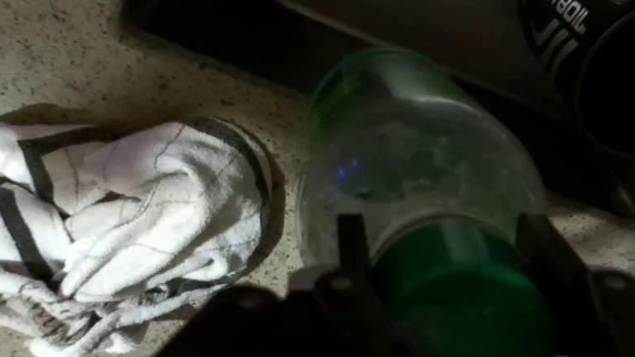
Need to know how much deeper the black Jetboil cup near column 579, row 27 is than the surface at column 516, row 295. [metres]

0.223 metres.

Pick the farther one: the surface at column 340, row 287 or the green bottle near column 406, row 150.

The green bottle near column 406, row 150.

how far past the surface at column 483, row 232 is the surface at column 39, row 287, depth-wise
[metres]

0.228 metres.

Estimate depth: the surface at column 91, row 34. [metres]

0.363 metres.

